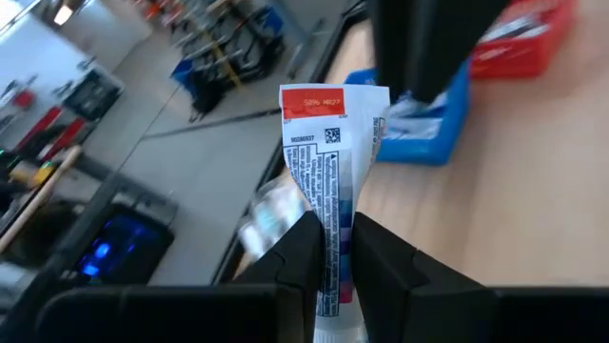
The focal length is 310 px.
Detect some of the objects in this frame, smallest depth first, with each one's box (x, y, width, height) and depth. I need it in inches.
1. blue plastic bin: [345, 60, 125, 106]; 11.3 in
2. red plastic bin: [471, 0, 107, 78]; 11.8 in
3. clear plastic package: [239, 174, 66, 86]; 12.5 in
4. black device with blue light: [75, 204, 98, 80]; 87.6 in
5. blue plastic bin: [261, 6, 23, 30]; 126.1 in
6. blue plastic bin: [170, 59, 26, 39]; 146.0 in

